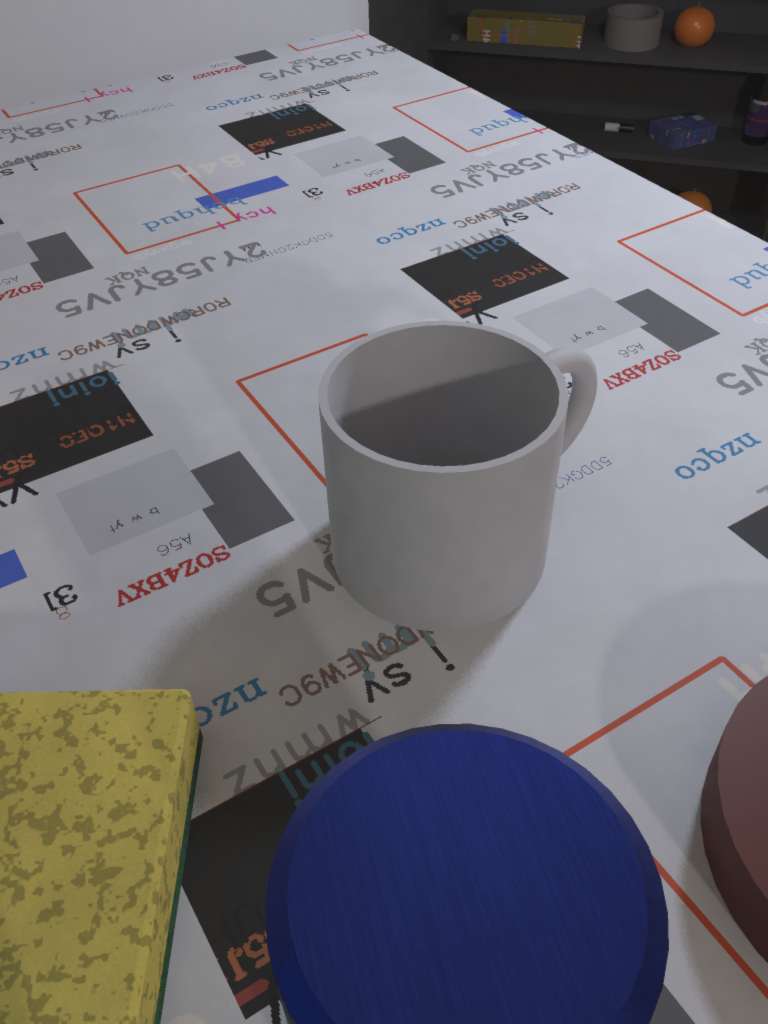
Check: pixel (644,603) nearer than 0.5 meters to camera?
Yes.
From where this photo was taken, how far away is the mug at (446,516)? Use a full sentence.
Measured from the camera, the mug at (446,516) is 0.302 meters away.
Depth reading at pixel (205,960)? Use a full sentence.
The distance between the camera and pixel (205,960) comes out to 0.262 meters.
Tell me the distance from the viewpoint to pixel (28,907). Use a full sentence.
By my estimate, pixel (28,907) is 0.247 meters from the camera.
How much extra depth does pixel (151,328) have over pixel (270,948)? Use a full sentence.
Depth-wise, pixel (151,328) exceeds pixel (270,948) by 0.342 meters.
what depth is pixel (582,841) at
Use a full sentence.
Along the camera's viewing axis, pixel (582,841) is 0.157 meters out.
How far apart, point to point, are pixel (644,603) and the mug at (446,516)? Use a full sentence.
The actual distance between pixel (644,603) and the mug at (446,516) is close to 0.097 meters.
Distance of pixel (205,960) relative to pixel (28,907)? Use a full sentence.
The Euclidean distance from pixel (28,907) to pixel (205,960) measures 0.051 meters.
